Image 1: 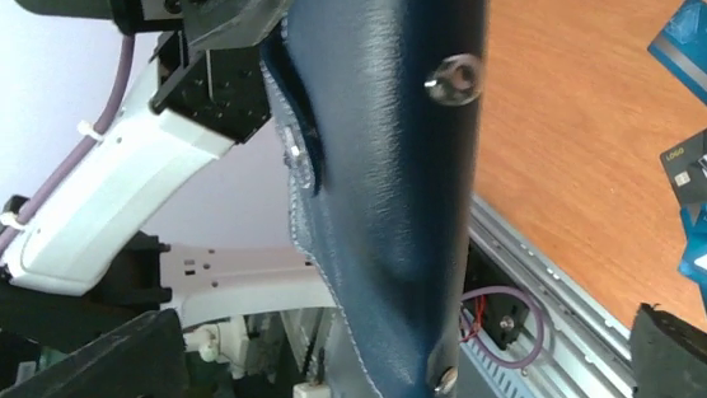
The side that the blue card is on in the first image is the right.
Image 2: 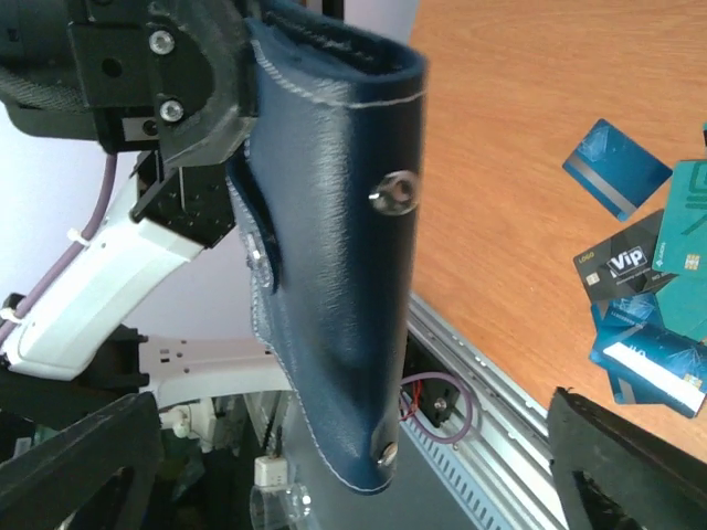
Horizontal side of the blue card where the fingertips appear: left
